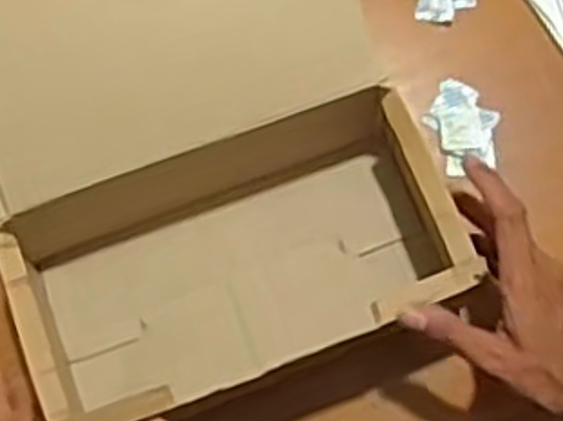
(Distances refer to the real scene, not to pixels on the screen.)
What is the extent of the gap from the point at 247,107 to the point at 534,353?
24.2 centimetres

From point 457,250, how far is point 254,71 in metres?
0.17

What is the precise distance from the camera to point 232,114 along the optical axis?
0.69 meters

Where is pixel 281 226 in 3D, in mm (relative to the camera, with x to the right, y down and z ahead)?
(0, 12, 760)

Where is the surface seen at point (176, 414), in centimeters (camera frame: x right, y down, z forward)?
(-6.1, 11.9, 62.3)

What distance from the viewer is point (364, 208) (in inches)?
29.73

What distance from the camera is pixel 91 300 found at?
74.6 cm

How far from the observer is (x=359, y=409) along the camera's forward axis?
738 millimetres

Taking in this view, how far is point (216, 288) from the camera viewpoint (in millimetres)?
750

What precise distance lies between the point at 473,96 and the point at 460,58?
0.03 m

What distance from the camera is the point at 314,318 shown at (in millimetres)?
739

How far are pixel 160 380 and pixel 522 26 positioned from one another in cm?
37.0

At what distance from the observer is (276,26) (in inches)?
26.76

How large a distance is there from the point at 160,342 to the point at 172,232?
80mm

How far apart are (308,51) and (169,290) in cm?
19.8

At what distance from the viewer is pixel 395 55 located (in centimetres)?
78.2

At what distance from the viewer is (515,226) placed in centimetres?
61.3

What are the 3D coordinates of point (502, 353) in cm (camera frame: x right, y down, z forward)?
(12.5, 8.1, 60.2)
